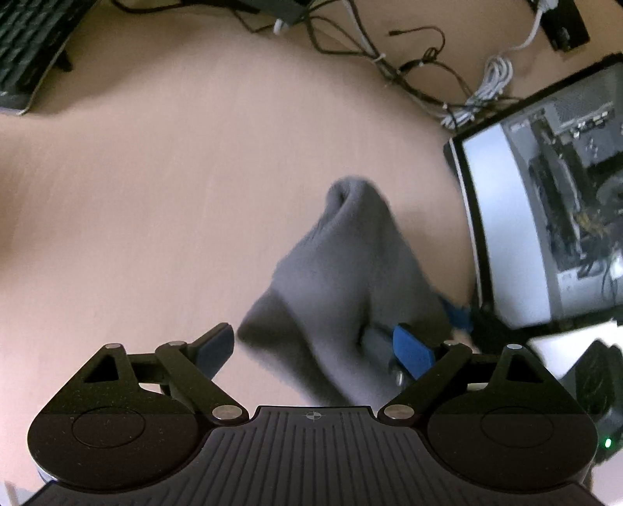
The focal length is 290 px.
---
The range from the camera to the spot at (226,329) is 0.120 metres.
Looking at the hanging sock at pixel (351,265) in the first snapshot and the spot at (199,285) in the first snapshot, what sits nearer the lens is the hanging sock at pixel (351,265) in the first snapshot.
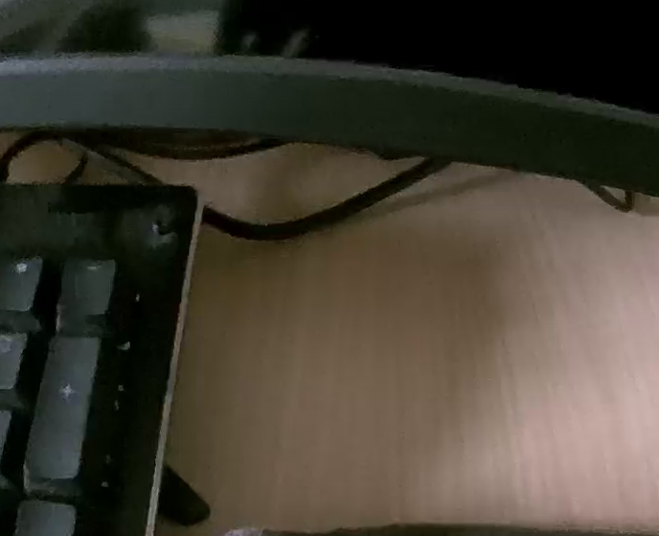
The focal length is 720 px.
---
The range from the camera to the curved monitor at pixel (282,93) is 0.137 metres.
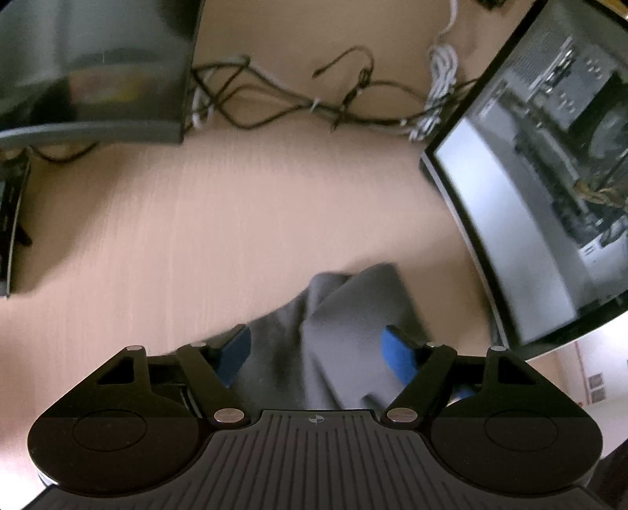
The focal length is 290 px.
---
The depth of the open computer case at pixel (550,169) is 0.242 metres.
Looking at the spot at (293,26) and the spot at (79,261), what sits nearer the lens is the spot at (79,261).
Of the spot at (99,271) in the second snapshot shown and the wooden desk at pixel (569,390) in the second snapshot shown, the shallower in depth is the spot at (99,271) in the second snapshot shown.
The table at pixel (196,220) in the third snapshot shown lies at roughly 0.265 metres from the camera.
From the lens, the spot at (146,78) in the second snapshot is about 0.139 metres away.
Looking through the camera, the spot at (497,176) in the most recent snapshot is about 0.316 metres away.
